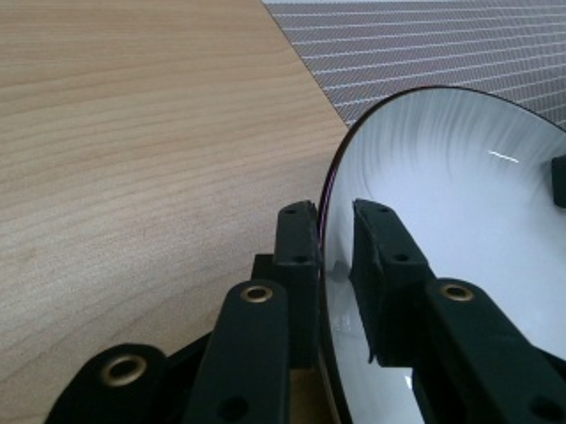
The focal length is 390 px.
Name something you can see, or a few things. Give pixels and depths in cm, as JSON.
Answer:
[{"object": "plate", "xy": [483, 223], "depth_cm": 16.7}]

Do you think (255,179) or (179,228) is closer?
(179,228)

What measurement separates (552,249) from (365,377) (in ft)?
0.428

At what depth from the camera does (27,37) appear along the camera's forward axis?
177 mm

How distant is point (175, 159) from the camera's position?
0.165 metres

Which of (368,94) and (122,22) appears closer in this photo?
(122,22)

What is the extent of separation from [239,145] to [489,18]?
0.919ft

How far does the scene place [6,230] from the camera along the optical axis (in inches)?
5.22

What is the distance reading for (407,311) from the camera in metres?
0.075

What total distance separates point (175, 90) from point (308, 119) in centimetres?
6.7

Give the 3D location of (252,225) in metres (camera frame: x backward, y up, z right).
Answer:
(-0.159, -0.005, -0.013)

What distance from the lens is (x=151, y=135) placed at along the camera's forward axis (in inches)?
6.64

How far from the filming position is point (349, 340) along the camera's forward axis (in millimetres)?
96

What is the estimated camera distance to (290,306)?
7.7 cm

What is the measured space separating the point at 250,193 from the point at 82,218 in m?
0.065

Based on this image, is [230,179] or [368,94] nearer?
[230,179]

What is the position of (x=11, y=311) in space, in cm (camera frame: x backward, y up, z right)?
(-12.1, -3.1, -8.4)

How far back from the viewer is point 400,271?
0.242ft
